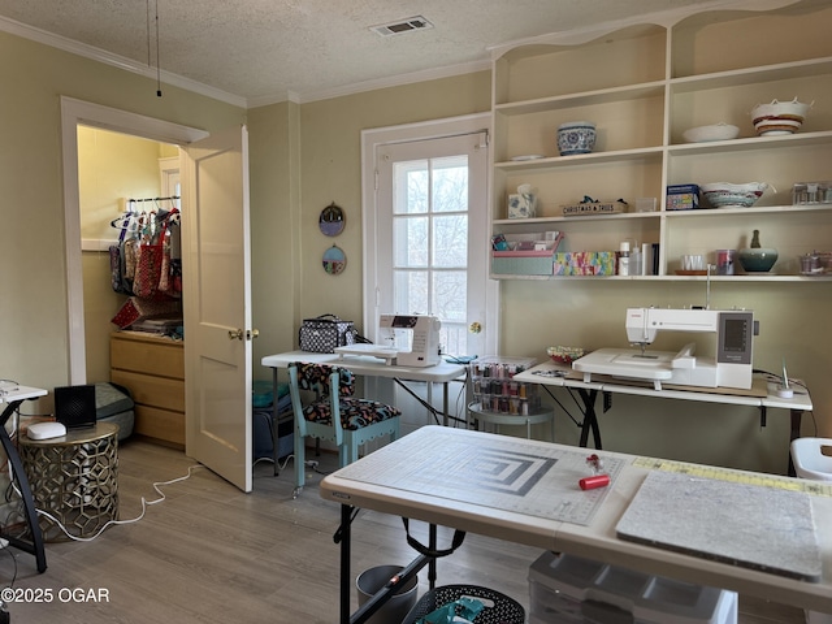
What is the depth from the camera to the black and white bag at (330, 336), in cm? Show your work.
Opposite edges: (298, 333), (355, 333)
Actual size across the view ≈ 35.5 cm
Size in the image = 355 − 298 = 57 px
Focal length ≈ 590 px
Depth = focal length × actual size / size in the image = 590 × 35.5 / 57 = 367.5 cm
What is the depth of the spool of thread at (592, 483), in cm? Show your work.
Opposite edges: (579, 485), (610, 479)
Actual size across the view ≈ 7.7 cm
Size in the image = √((610 − 579)² + (485 − 479)²) = 32 px
Depth = focal length × actual size / size in the image = 590 × 7.7 / 32 = 142.0 cm
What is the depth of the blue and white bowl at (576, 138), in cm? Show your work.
Opposite edges: (556, 138), (596, 138)
Actual size across the view ≈ 20.1 cm
Size in the image = 596 − 556 = 40 px
Depth = focal length × actual size / size in the image = 590 × 20.1 / 40 = 296.5 cm
